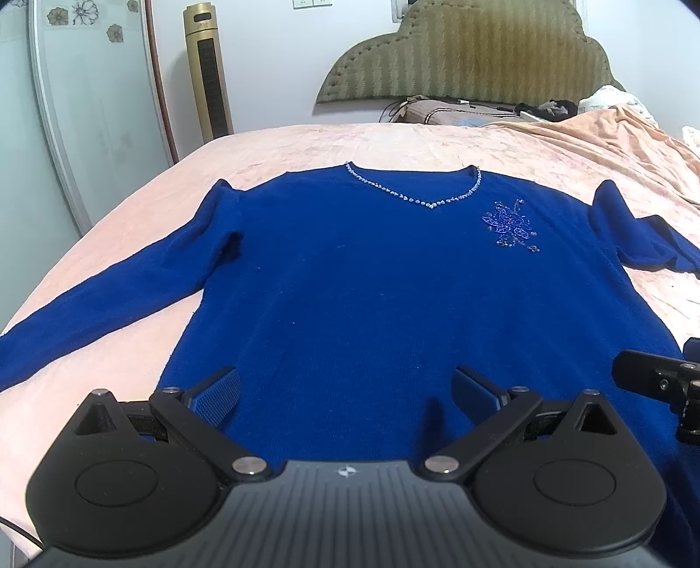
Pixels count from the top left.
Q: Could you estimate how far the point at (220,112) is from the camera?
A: Somewhere near 1.122 meters.
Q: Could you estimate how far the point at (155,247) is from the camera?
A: Somewhere near 0.332 meters.
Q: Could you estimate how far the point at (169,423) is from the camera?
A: Somewhere near 0.073 meters.
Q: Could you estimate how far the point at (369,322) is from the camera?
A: Somewhere near 0.223 meters.
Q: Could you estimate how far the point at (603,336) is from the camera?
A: Somewhere near 0.191 meters.
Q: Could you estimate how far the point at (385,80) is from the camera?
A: Somewhere near 1.296 meters.
